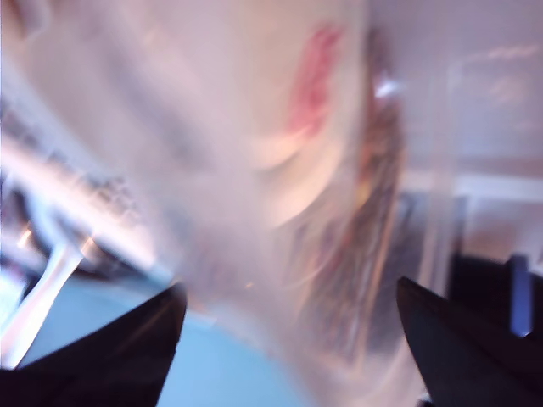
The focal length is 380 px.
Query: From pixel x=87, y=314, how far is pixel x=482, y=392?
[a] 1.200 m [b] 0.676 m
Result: b
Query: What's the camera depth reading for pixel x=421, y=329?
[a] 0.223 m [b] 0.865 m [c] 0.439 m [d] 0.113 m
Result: d
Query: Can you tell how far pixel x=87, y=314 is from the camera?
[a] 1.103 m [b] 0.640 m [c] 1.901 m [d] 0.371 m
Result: b
